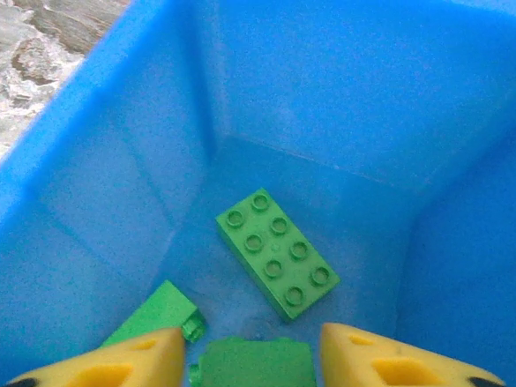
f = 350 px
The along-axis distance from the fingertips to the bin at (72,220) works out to 2.7 centimeters.
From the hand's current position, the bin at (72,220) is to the left.
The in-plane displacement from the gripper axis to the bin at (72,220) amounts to 5.6 centimeters left and 2.4 centimeters up.
